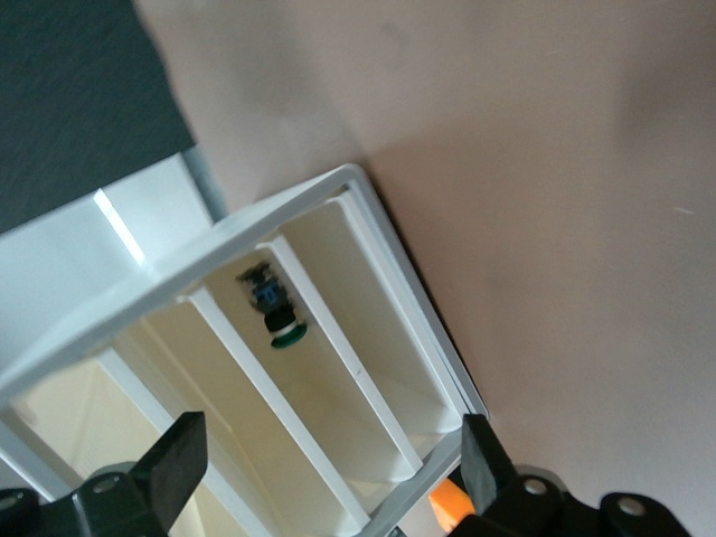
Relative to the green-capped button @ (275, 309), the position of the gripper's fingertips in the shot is lower.
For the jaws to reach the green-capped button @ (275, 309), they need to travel 7 centimetres to the left, 1 centimetre up and 24 centimetres forward.
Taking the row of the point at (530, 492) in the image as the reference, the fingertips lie above it.
